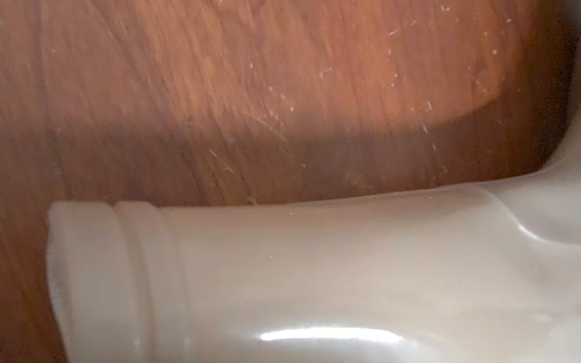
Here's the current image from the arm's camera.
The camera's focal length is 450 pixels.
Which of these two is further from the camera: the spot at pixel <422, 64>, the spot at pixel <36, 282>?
the spot at pixel <422, 64>
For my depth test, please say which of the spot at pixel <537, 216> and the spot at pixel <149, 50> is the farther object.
the spot at pixel <537, 216>
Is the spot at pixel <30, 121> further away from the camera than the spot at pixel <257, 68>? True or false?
false
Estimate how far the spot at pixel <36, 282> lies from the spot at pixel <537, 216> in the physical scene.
0.155 metres
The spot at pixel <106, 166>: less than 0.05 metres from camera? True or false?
false
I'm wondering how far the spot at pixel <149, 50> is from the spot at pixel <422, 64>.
0.105 metres
